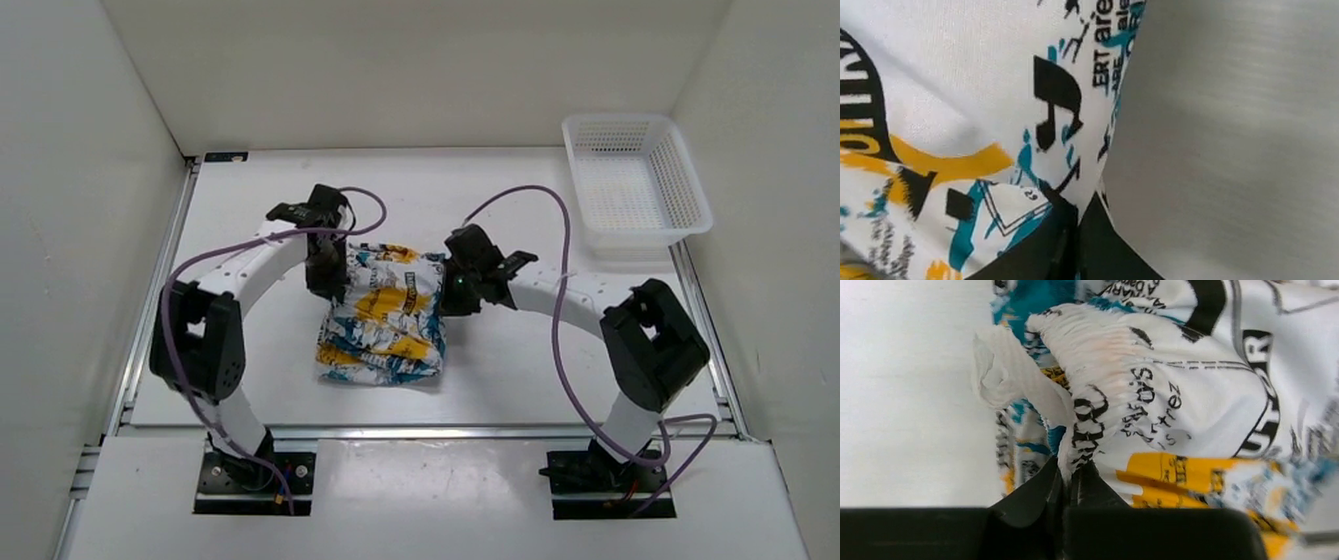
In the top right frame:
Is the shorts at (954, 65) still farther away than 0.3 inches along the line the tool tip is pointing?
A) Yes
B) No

A

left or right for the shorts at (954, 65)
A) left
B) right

A

